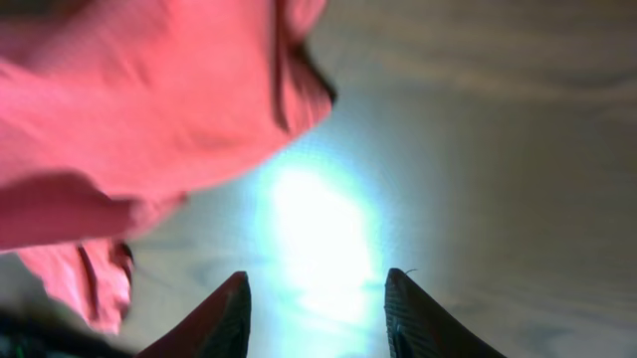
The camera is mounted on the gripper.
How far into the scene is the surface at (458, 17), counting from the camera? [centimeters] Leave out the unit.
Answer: 20.9
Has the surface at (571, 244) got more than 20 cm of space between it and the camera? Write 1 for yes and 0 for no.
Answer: 1
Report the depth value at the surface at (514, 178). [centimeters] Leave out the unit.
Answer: 23.8
